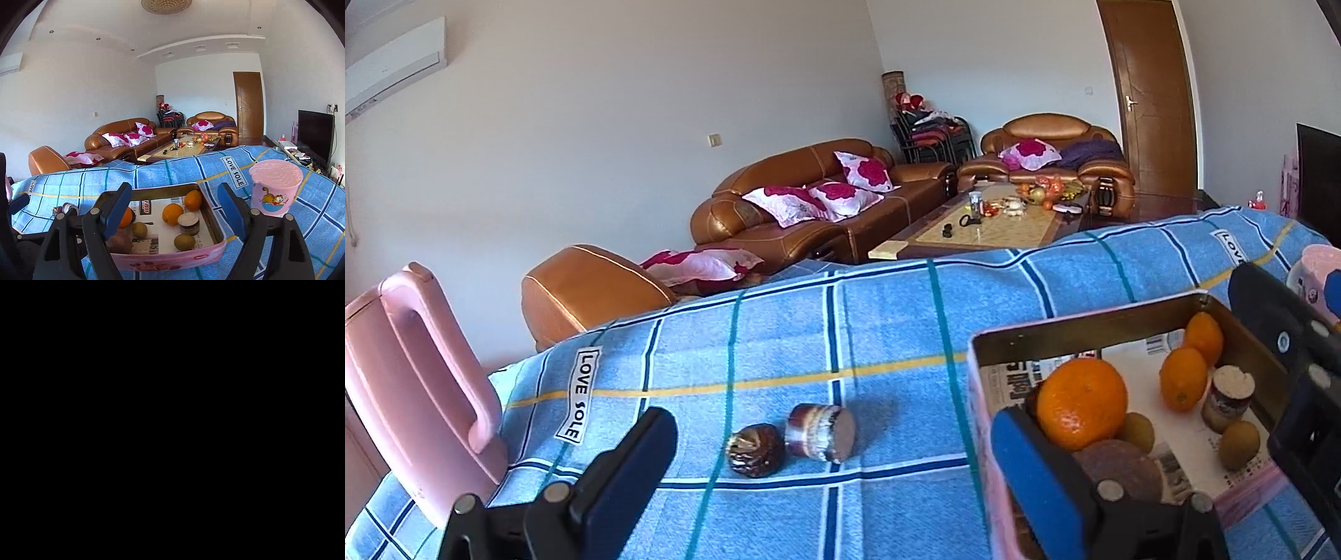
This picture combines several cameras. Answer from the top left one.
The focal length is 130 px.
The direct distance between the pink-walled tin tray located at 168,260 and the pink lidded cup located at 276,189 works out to 0.17 m.
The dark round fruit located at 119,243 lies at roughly 0.13 m from the camera.
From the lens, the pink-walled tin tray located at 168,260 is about 0.11 m away.
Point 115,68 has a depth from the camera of 2.65 m.
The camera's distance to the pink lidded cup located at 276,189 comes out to 0.14 m.
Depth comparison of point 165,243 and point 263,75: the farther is point 263,75.
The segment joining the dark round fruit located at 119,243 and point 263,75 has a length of 4.68 m.
